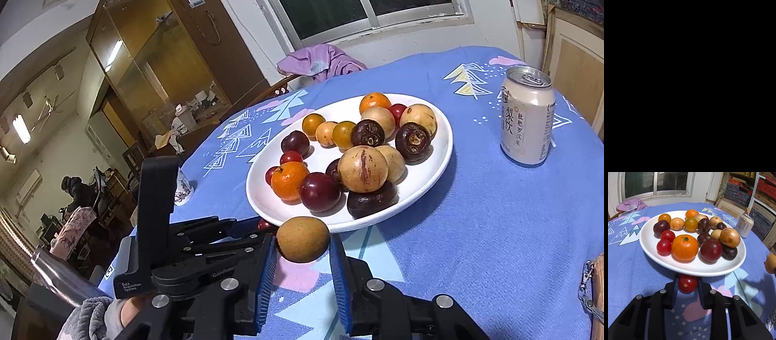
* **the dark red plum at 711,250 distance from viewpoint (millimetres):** 122
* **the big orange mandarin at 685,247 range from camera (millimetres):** 113
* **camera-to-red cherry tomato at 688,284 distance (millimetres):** 102
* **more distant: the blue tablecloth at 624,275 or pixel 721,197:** pixel 721,197
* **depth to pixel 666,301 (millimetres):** 65
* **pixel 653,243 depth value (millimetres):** 153
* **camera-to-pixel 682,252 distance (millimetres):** 115
